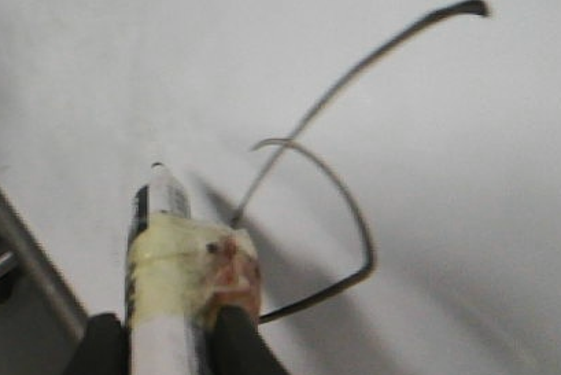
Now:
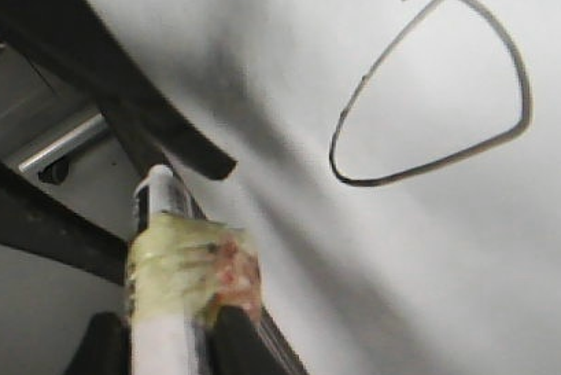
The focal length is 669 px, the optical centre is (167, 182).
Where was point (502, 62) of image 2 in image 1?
[342, 204]
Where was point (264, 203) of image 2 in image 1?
hidden
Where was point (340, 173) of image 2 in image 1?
hidden
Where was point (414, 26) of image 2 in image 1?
[268, 171]
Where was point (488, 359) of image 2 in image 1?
out of view
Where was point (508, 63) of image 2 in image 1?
[346, 205]
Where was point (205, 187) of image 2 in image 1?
hidden
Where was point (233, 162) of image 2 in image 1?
moved
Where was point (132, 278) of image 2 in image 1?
on the gripper
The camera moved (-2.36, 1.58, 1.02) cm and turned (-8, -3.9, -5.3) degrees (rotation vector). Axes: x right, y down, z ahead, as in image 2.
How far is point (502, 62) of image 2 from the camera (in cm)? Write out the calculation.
In image 1: (342, 204)
Lens distortion: small
Corrected for the turn = (342, 204) rotated by (8, 3.9, 5.3) degrees = (394, 129)
Disparity in x = 394 − 502 = -108 px
Pixels from centre = 394 − 167 = 227 px
Depth = (focal length × move right − pixels from centre × move ahead) / disparity = (669 × (-2.36) − 227 × 1.02) / (-108) = (-1578.84 − 231.54) / (-108) = -1810.38 / (-108) = 16.8 cm
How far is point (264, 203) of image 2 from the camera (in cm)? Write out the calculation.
In image 1: hidden, so can't triangulate
Depth by eye ≈ 26.1 cm
